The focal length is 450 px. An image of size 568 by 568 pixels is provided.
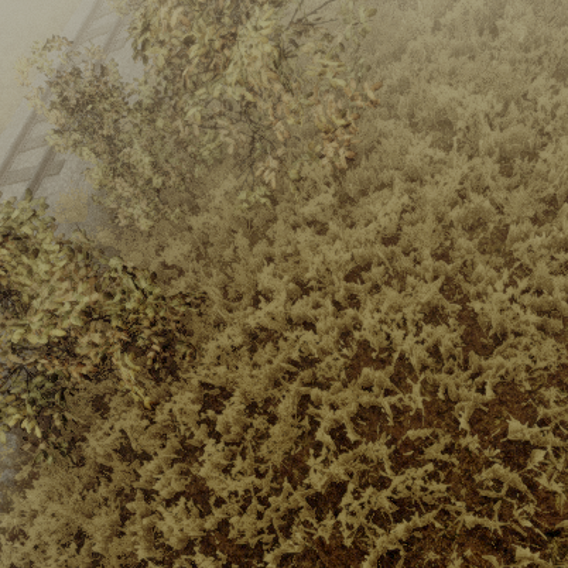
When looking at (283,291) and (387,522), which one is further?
(283,291)

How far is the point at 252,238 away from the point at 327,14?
481 cm

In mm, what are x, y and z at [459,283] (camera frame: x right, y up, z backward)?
(1988, -27, -5529)

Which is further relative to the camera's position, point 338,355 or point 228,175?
point 228,175

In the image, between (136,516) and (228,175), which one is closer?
(136,516)

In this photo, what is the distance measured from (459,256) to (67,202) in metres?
6.59

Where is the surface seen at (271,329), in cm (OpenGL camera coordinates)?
(-20, -67, -640)

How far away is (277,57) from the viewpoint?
18.0ft

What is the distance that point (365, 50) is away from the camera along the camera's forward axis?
29.0ft

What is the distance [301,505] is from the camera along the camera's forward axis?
15.2 ft

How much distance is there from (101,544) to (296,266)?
4.36 m

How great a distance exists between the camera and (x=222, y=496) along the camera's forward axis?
199 inches

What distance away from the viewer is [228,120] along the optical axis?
273 inches

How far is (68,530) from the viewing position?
537 cm

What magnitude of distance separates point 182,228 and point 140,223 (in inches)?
30.5

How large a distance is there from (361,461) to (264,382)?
1499 mm

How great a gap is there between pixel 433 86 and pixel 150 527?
23.2ft

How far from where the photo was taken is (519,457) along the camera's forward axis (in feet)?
15.2

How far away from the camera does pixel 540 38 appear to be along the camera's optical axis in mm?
7318

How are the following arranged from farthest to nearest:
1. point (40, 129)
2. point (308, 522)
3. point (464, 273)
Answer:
point (40, 129) → point (464, 273) → point (308, 522)

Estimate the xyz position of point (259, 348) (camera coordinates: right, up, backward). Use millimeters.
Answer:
(-352, -874, -5952)

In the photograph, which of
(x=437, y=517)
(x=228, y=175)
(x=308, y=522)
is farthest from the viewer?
(x=228, y=175)

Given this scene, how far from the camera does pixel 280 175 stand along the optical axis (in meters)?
7.51
